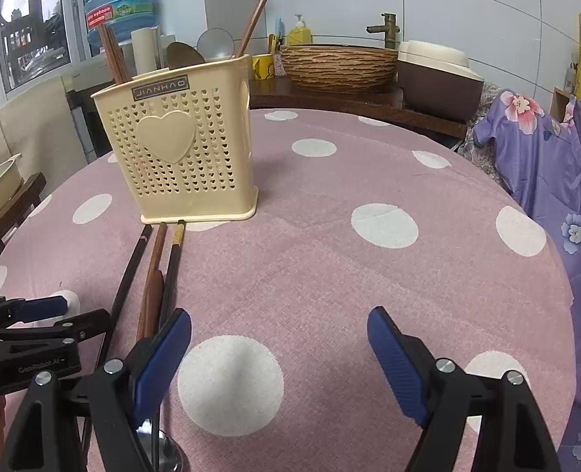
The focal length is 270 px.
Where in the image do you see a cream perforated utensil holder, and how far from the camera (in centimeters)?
[182, 147], 21.3 centimeters

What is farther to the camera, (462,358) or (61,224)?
(61,224)

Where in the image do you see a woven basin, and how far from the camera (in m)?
(337, 65), 0.612 m

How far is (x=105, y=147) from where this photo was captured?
2.786ft

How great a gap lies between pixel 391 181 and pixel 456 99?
40.8 centimetres

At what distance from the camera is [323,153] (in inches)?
14.97

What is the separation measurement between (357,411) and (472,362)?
0.296 feet

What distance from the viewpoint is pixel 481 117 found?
0.538 m

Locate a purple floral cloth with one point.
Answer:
[567, 182]

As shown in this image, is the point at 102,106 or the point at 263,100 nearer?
the point at 102,106

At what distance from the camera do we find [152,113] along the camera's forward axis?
0.190 m

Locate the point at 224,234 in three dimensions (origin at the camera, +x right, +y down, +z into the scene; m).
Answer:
(-0.062, -0.001, 0.252)

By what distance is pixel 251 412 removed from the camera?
13.4 cm

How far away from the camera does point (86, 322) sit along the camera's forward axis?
0.463 ft

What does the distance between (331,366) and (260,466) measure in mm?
77

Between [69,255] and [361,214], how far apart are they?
1.087 ft

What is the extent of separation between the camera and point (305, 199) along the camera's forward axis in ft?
0.962

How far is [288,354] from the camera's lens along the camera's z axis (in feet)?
0.535

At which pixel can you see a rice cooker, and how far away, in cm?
[439, 76], 47.0 cm

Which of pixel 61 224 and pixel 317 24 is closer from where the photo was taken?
pixel 61 224

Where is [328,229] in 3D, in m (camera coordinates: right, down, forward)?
(0.035, -0.006, 0.253)
